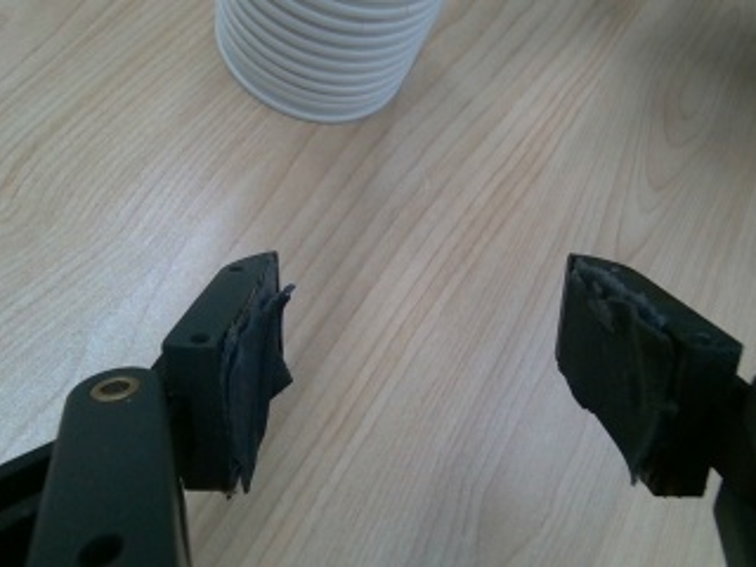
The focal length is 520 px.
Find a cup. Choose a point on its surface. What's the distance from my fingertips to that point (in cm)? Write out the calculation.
Where the fingertips would meet: pixel (416, 293), depth ~ 11.2 cm
Cup: pixel (320, 53), depth ~ 15.3 cm
Ahead = object depth - fingertip depth = 15.3 - 11.2 = 4.1 cm
Right of the fingertips ~ -2.5 cm
Down from the fingertips ~ -7.1 cm
Distance = sqrt(ahead**2 + right**2 + down**2) = sqrt(4.1**2 + (-2.5)**2 + (-7.1)**2) = 8.6 cm
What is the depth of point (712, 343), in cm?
7.0
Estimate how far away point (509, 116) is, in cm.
21.0
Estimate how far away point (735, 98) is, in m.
0.259
